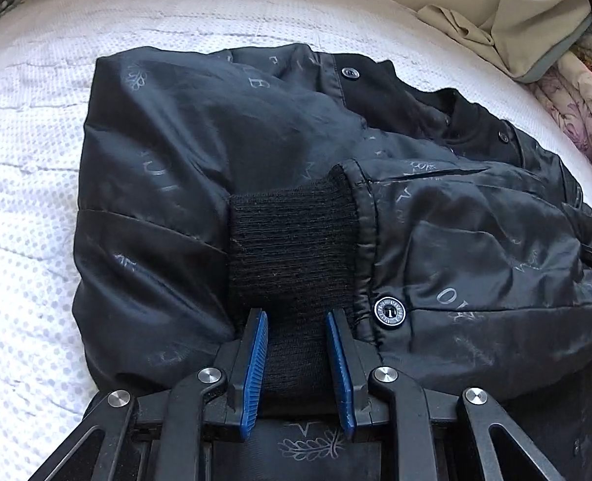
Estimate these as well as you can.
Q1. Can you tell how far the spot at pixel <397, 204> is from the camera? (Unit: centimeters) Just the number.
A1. 12.3

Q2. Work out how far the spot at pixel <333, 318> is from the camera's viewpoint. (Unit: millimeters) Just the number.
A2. 107

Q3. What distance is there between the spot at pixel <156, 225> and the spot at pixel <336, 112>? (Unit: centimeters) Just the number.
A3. 12.6

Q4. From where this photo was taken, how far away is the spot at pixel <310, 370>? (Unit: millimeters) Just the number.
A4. 104

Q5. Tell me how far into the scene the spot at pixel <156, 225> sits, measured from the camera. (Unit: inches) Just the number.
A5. 4.2

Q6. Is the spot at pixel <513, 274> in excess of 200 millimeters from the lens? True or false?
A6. false

